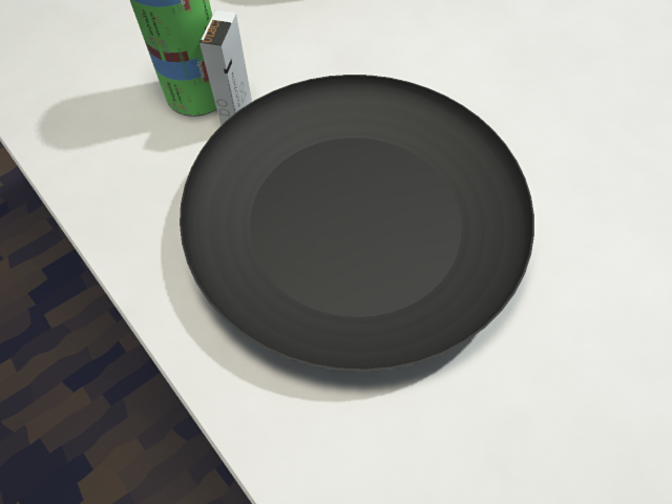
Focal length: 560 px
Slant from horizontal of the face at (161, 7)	90°
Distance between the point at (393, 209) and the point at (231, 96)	5.9 in
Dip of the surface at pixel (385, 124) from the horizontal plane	19°
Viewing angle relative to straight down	29°
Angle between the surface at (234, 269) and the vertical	70°
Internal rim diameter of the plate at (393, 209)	9.5 in
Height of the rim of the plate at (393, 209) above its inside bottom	1.0 in
